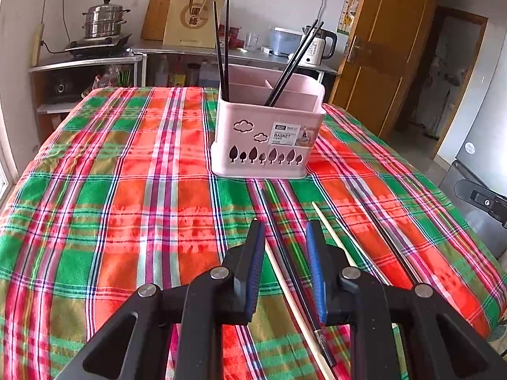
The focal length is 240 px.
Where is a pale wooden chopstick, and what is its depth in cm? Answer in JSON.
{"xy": [298, 313], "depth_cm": 18.8}
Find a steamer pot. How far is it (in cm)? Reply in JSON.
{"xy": [105, 20], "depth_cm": 81.8}
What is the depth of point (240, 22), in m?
1.403
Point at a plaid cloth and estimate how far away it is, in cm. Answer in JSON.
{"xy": [115, 204], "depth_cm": 22.7}
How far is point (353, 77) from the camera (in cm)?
146.6
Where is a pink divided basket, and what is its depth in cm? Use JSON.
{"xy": [269, 134], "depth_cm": 31.8}
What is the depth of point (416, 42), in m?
1.536
